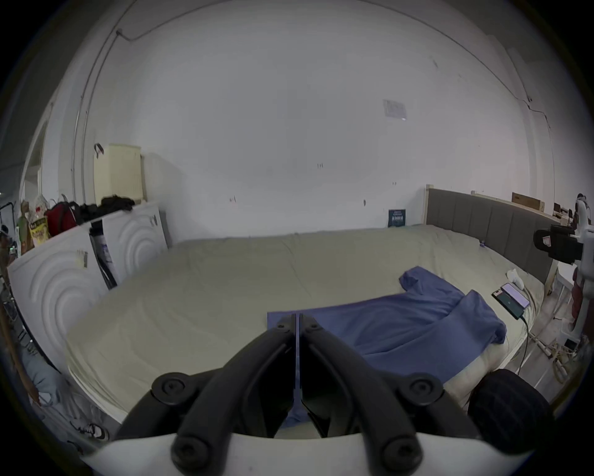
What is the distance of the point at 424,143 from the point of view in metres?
1.128

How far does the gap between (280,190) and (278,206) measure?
11.7 centimetres

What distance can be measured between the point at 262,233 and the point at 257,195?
28.3cm

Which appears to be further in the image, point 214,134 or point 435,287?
point 214,134

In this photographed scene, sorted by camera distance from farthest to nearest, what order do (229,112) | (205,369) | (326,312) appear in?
1. (229,112)
2. (326,312)
3. (205,369)

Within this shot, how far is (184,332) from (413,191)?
5.599ft

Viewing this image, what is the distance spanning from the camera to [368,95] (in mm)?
1013

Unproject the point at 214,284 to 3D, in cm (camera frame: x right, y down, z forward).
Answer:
(-31.4, 17.4, 60.8)

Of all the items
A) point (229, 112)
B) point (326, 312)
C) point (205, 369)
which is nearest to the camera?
point (205, 369)

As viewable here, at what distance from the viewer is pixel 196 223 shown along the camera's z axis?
1.254 metres

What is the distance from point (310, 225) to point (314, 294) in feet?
2.668

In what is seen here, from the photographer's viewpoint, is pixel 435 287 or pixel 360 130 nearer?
pixel 435 287

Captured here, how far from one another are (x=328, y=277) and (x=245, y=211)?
85.7cm

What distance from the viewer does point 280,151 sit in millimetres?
1134

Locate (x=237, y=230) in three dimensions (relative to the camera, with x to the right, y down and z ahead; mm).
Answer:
(-453, -63, 1287)

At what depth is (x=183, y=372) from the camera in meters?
0.260

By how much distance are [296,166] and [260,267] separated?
78.4 cm

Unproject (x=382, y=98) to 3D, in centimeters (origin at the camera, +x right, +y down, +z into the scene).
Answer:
(69.5, -114.1, 101.9)

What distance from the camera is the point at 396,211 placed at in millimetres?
1309

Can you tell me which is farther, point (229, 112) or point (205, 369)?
point (229, 112)

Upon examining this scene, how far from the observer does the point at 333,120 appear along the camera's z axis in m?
1.079

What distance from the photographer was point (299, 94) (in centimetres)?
100.3

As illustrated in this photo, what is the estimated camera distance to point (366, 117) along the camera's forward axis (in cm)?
107.4
